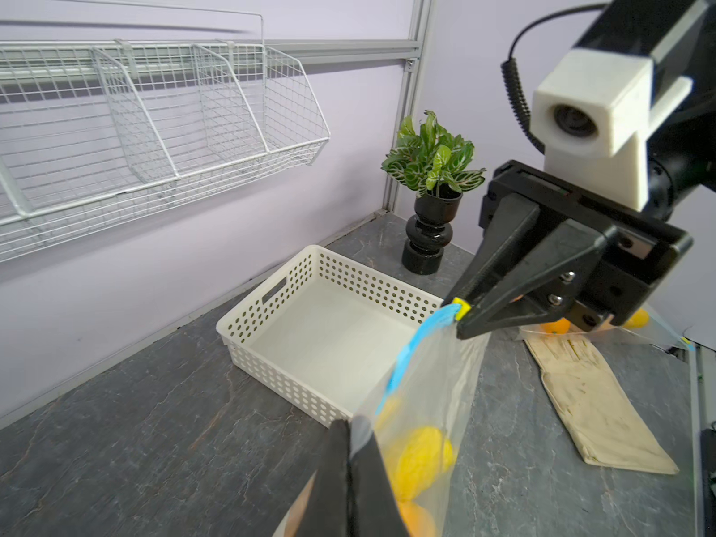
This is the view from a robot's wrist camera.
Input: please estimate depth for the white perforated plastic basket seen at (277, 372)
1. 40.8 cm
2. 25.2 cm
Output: 1
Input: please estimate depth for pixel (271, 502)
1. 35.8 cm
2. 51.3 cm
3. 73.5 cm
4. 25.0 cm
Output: 1
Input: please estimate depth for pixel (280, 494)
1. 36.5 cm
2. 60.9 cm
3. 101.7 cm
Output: 1
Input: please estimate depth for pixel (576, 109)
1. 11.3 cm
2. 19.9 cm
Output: 1
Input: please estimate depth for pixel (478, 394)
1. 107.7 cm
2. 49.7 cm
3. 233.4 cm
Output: 2
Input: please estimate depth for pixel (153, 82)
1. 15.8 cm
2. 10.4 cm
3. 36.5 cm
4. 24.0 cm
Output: 3
